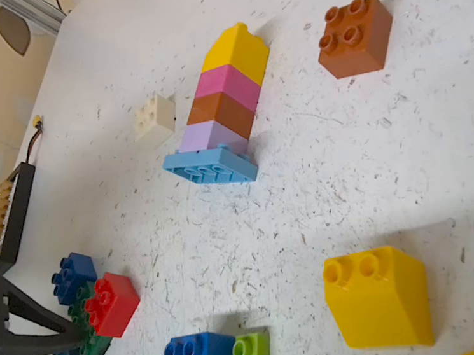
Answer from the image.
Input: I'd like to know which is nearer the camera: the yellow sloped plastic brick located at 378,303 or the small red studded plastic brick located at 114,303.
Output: the yellow sloped plastic brick
